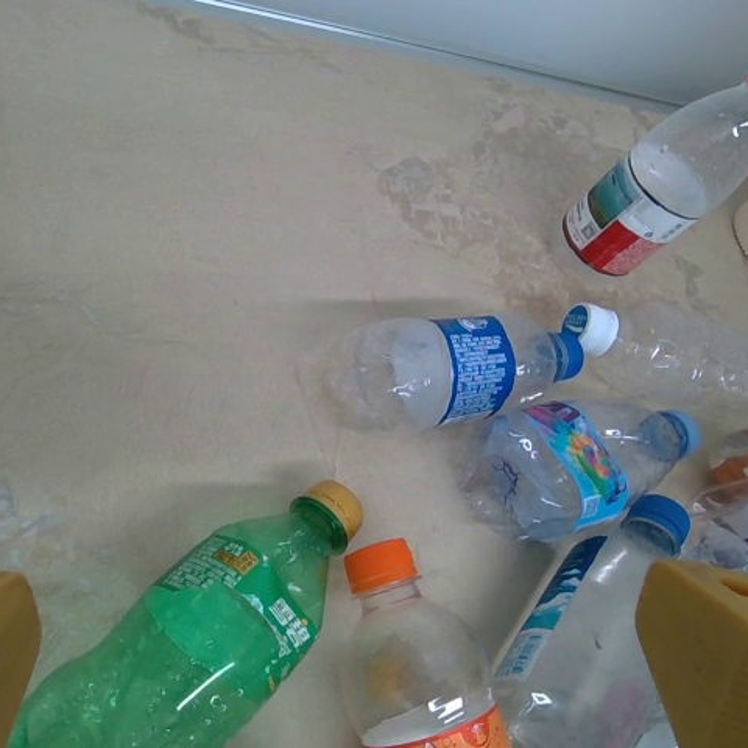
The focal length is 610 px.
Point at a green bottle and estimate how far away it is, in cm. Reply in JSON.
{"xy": [218, 631], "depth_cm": 21.3}
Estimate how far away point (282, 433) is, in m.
0.316
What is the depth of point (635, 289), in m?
0.472
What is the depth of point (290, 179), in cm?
39.7
